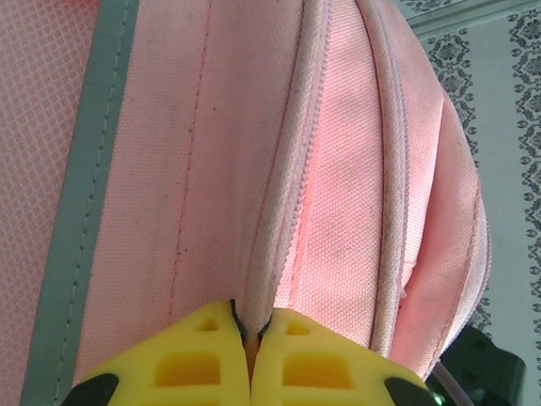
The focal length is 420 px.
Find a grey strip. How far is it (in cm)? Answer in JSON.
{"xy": [57, 329], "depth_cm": 10.6}
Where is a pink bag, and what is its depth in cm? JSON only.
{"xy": [289, 168], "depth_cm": 8.9}
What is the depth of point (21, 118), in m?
0.113
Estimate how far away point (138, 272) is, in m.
0.109
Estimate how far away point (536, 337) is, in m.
0.667
